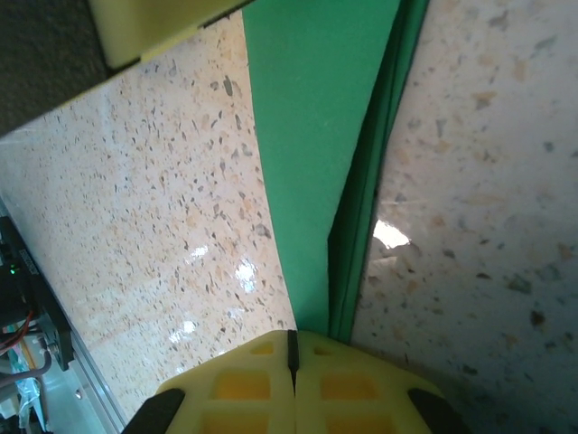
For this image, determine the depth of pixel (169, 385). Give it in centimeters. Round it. 6 centimeters.
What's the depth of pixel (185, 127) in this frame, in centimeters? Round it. 11 centimeters.
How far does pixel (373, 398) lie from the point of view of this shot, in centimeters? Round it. 6 centimeters.
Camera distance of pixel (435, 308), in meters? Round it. 0.07 meters.
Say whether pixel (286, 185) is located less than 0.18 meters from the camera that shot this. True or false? True.
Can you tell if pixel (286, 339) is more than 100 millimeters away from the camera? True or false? False.
